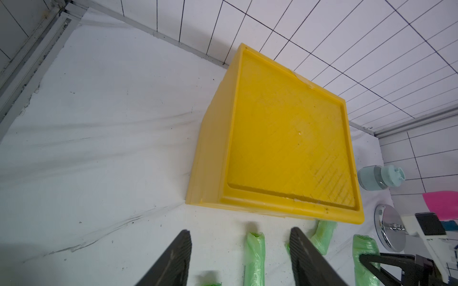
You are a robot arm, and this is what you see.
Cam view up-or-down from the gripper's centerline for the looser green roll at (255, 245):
Down.
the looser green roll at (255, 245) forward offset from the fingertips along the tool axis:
14 cm.
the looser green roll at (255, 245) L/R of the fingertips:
Right.
